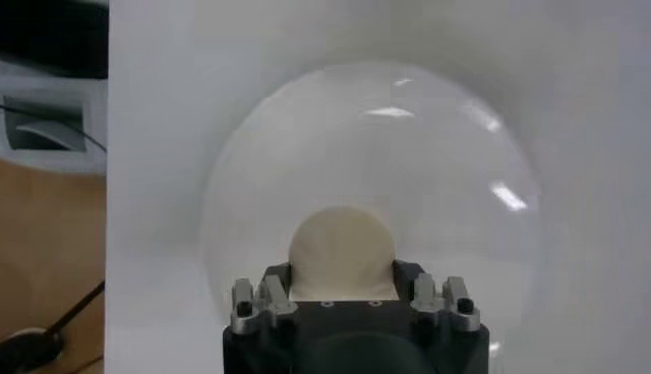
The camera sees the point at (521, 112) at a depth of 33.2 cm.
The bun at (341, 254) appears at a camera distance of 22.3 cm.
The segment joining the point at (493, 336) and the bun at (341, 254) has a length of 21.6 cm.
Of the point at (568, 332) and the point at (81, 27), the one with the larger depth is the point at (81, 27).
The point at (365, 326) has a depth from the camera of 14.5 cm.
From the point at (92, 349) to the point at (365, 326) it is 121.0 cm.
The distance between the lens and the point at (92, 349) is 101.0 cm.
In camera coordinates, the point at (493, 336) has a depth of 33.2 cm.
